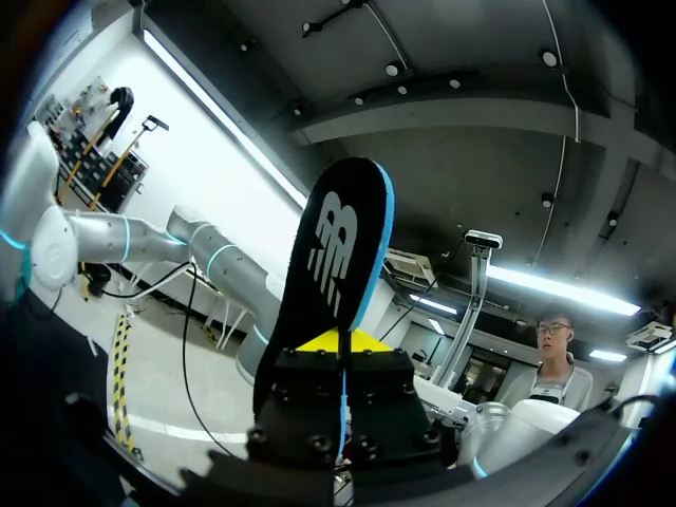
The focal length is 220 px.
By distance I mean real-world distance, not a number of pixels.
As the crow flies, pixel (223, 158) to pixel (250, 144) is 49 cm.
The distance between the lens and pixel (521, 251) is 257 cm.
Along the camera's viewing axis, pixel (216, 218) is 268 cm out.
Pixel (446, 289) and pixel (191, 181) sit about 455 cm from each other.
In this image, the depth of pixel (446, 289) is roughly 387 cm.
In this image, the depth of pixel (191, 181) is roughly 233 cm.
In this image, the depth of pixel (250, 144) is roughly 247 cm.
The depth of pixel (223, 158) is 258 cm.
